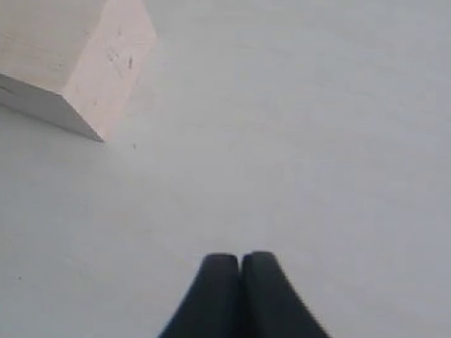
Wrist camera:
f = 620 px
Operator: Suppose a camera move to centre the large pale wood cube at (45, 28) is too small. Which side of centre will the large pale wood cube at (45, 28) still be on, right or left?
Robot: left
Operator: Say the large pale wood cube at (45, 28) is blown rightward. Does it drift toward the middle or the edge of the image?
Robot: the middle
